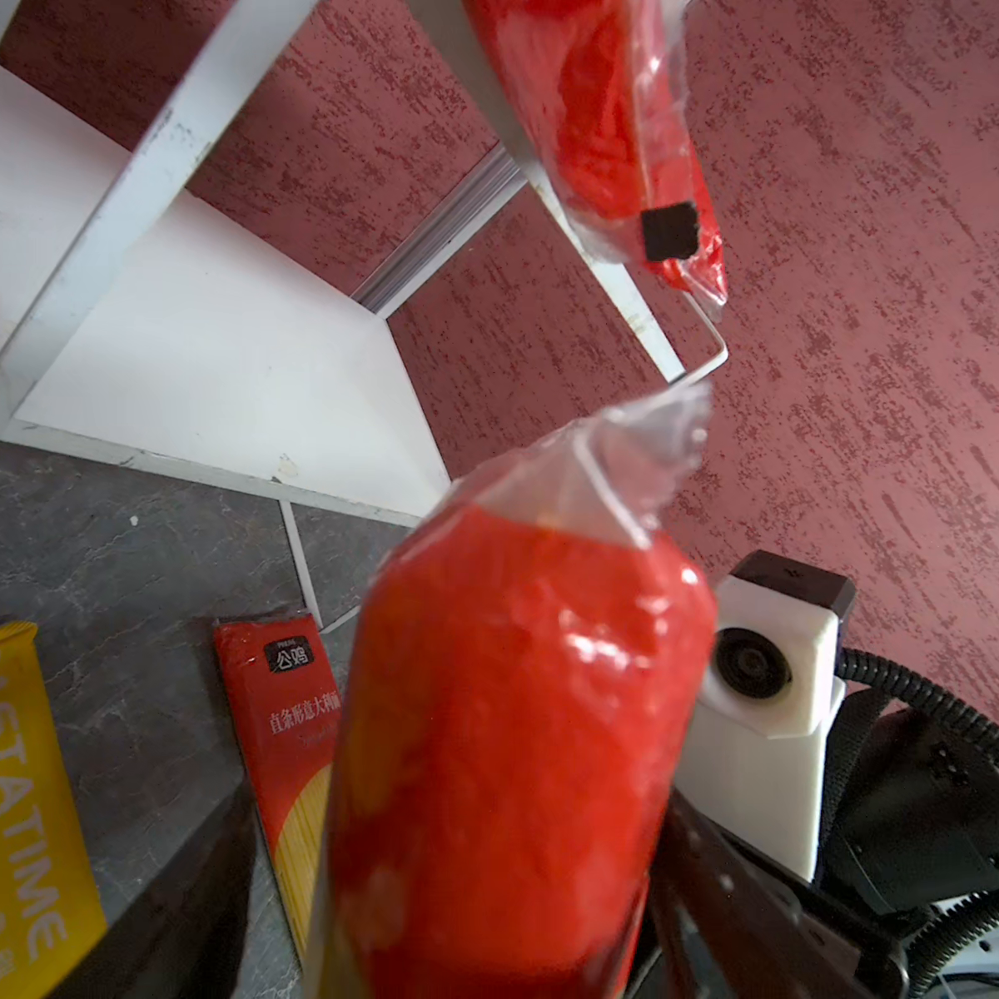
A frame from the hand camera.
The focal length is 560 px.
(1) To point the jaws dead-on at the red pasta package at pixel <585, 60>, how much should they move horizontally and vertically in the tool frame?
Solution: Just 0.9 inches to the right and 4.2 inches up.
(2) Determine the axial distance between the fingertips and the red pasta package at pixel <585, 60>.
Solution: The red pasta package at pixel <585, 60> is 2.2 inches ahead.
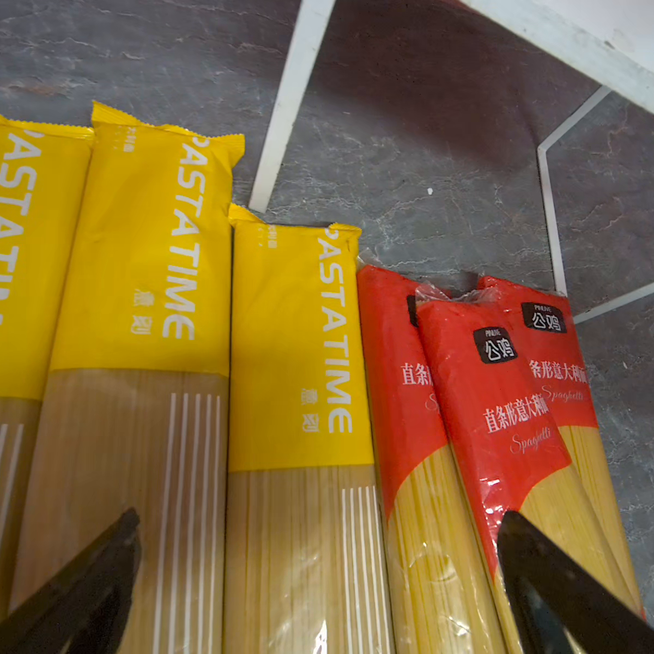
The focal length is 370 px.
(3) To point the jaws dead-on at the slanted package at pixel <306, 587>, how much should they move horizontally and vertically in the tool frame?
Solution: Just 0.2 inches to the left and 3.4 inches down.
(4) Determine the axial distance between the fingertips and the red pasta package at pixel <509, 450>.
Solution: The red pasta package at pixel <509, 450> is 3.5 inches ahead.
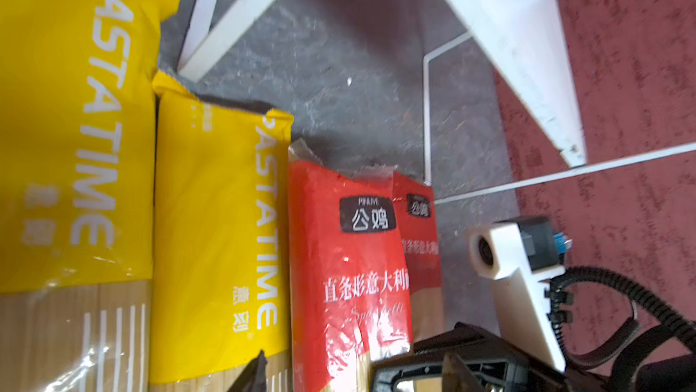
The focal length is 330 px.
(5) To point the jaws dead-on at the yellow pasta package at pixel <25, 138>, how much should they move horizontally and vertically in the tool frame?
Solution: Just 5.1 inches to the left and 1.8 inches up.
(6) Determine the axial distance between the fingertips and the yellow pasta package at pixel <25, 138>.
Solution: The yellow pasta package at pixel <25, 138> is 2.4 inches ahead.
